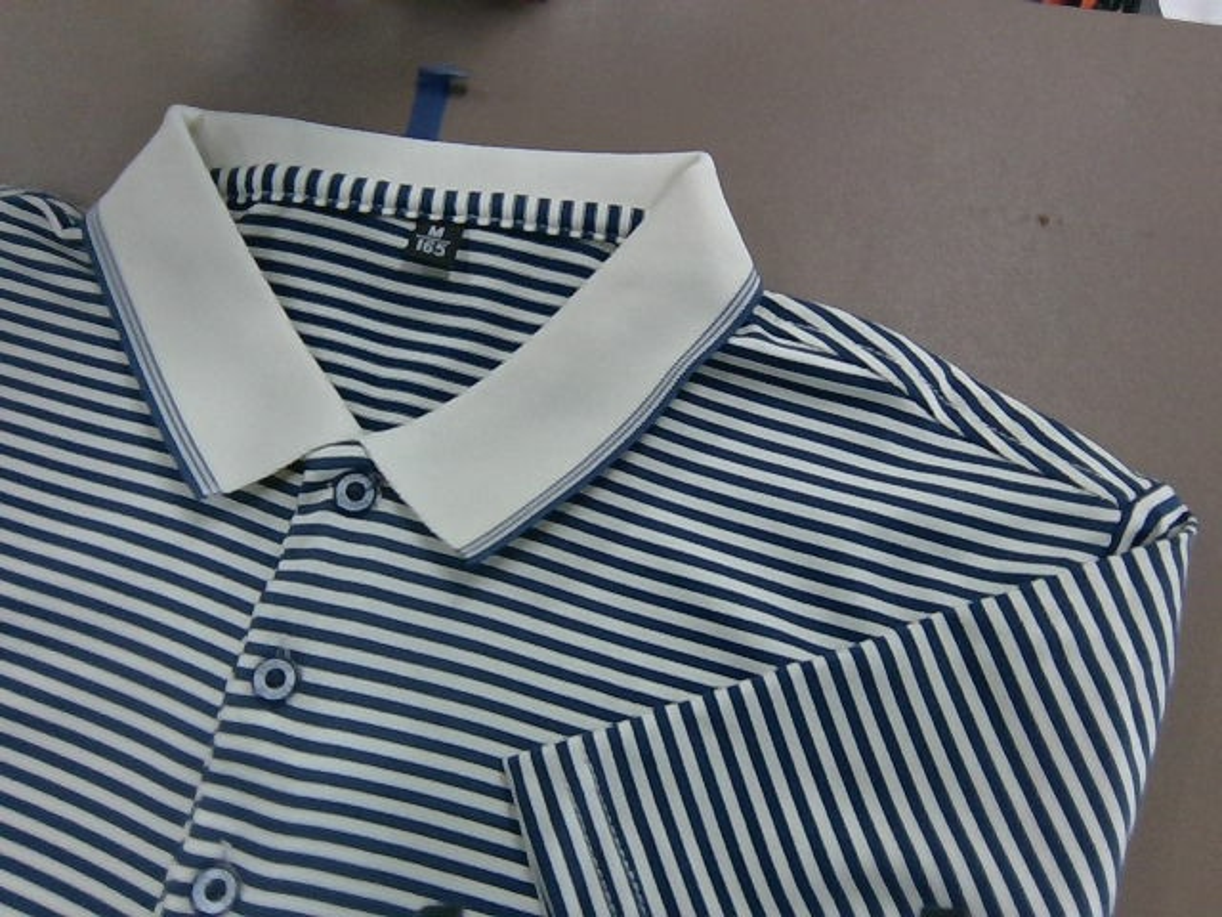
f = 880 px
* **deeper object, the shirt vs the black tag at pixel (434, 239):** black tag
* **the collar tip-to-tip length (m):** 0.159
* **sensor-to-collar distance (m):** 0.236
